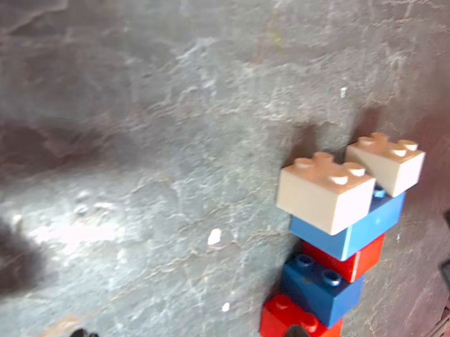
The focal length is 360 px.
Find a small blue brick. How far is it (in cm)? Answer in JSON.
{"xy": [317, 288], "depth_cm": 18.7}
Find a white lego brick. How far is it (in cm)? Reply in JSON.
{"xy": [324, 191], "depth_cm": 15.7}
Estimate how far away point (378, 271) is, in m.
0.32
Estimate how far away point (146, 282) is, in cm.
13.6
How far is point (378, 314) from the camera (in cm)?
36.1
